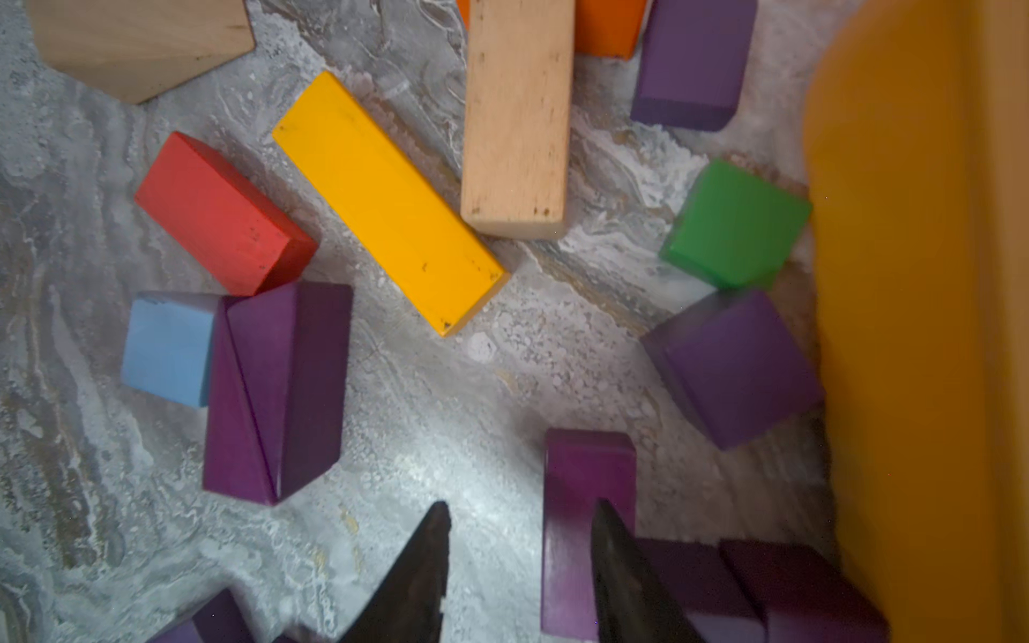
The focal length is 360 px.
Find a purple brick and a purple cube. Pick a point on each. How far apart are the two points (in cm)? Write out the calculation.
Purple brick: at (812, 608), depth: about 9.4 cm
Purple cube: at (698, 34), depth: about 10.5 cm
Gap in the image plane: about 14.9 cm
Depth gap = 10.5 - 9.4 = 1.1 cm
Distance = sqrt(gap in the image plane^2 + depth gap^2) = sqrt(14.9^2 + 1.1^2) = 14.9 cm
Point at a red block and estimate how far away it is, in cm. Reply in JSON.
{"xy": [198, 197], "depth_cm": 12.9}
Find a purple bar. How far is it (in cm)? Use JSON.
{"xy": [691, 570], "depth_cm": 11.0}
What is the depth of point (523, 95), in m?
0.10
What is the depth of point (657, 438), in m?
0.12
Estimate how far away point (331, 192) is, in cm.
12.2
